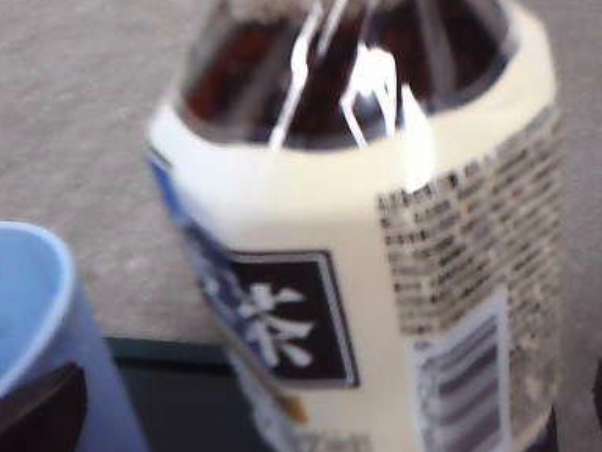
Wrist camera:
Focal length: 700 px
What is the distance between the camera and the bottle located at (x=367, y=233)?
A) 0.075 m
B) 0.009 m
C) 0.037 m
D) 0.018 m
A
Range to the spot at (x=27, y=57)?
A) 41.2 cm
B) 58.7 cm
B
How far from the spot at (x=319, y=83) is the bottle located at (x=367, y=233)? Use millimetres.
17 mm
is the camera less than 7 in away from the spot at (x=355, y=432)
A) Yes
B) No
A
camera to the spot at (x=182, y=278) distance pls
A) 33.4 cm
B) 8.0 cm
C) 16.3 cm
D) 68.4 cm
A
